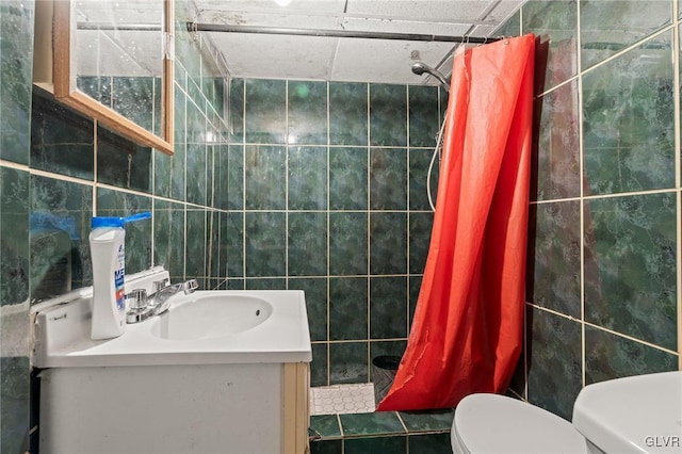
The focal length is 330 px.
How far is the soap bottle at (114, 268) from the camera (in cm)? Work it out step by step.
Edge pixels: (121, 216), (92, 339)
Actual span ≈ 25.4 cm
Apparent span = √((121 − 92)² + (339 − 216)²) = 126 px
Depth = focal length × actual span / apparent span = 330 × 25.4 / 126 = 66.5 cm
